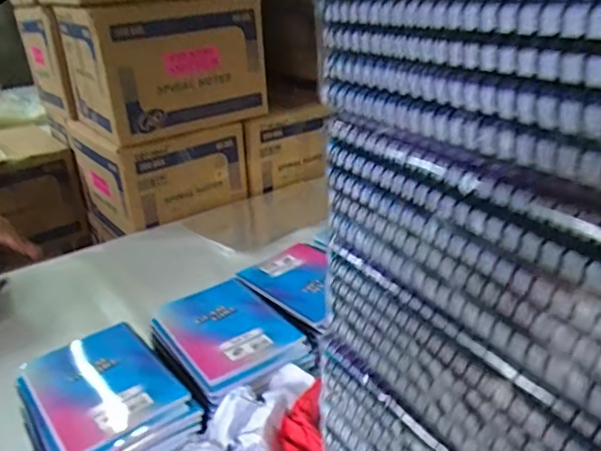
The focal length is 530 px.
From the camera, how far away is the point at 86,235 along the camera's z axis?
1545mm

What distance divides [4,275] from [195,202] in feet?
1.546

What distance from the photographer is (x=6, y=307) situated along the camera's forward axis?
0.987 metres

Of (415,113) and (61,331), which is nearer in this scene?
(415,113)

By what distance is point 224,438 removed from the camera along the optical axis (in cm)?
59.4

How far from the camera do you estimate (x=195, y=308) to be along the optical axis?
2.573 feet

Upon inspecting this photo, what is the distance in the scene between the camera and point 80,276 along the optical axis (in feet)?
3.539

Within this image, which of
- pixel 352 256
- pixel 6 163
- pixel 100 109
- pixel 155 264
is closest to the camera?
pixel 352 256

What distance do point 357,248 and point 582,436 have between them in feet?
0.356

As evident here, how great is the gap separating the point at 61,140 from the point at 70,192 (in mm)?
318

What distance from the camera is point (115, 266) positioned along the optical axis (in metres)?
1.114

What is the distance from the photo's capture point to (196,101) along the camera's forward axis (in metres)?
1.272

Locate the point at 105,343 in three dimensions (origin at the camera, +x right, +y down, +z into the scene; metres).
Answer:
(-0.258, 0.157, 0.694)

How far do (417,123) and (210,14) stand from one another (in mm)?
1162

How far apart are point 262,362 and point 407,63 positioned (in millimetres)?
570

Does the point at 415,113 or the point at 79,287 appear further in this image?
the point at 79,287

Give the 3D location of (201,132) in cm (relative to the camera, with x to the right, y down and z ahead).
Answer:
(-24.5, -22.9, 129.3)

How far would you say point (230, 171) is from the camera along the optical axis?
1374 millimetres

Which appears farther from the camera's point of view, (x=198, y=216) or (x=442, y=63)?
(x=198, y=216)

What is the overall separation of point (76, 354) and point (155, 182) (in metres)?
0.640

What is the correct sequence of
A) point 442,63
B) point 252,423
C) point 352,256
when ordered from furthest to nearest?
point 252,423
point 352,256
point 442,63

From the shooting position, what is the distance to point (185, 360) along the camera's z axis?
69.2 cm

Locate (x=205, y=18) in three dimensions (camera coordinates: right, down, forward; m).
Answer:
(-0.222, -0.480, 1.212)
